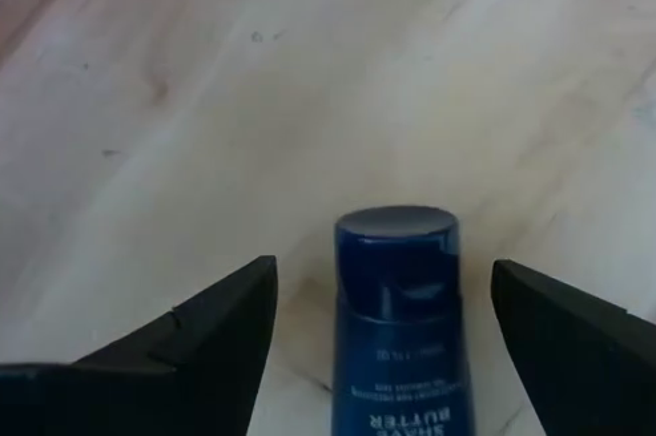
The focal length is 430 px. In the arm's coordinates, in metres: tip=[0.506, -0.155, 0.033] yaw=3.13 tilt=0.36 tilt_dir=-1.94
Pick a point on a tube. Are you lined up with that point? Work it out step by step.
Tube: at (393, 317)
Going straight down, the gripper lands at: (386, 276)
Gap right in the picture ≈ -0.003 m
Gap up in the picture ≈ -0.006 m
Picture right, in the arm's axes = (cos(yaw), sin(yaw)) = (cos(3.13), sin(3.13)) = (-1.000, 0.012)
Picture up, in the arm's axes = (-sin(yaw), cos(yaw)) = (-0.012, -1.000)
Move = gap right * picture right + gap up * picture up = -0.003 * (-1.000, 0.012) + (-0.006) * (-0.012, -1.000) = (0.003, 0.006) m
New position = tip + move = (0.506, -0.155) + (0.003, 0.006) = (0.509, -0.149) m
Distance to move = sqrt(0.003^2 + 0.006^2) = 0.007 m
Lined up (within 0.02 m)? 0.007 < 0.02, so yes
